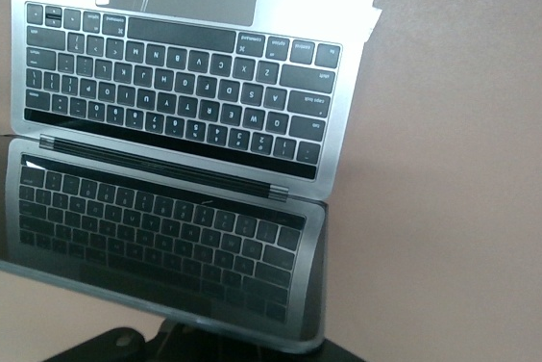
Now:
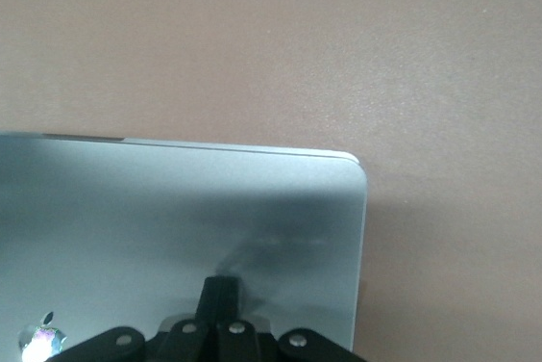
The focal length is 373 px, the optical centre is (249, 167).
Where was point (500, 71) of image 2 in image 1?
out of view
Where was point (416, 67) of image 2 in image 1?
out of view
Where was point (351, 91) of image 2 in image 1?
out of view
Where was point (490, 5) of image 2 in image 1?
out of view
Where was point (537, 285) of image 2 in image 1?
[493, 8]
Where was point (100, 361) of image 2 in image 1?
on the gripper
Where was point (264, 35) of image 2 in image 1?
out of view
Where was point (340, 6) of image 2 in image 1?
out of view
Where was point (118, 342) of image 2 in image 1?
on the gripper
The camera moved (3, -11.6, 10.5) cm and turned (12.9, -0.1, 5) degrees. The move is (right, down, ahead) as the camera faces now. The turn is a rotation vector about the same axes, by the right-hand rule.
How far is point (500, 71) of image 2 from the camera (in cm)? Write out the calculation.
In image 1: out of view, so can't triangulate
Estimated depth ≈ 17.0 cm
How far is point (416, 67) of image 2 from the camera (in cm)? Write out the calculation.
In image 1: out of view, so can't triangulate
Estimated depth ≈ 17.7 cm
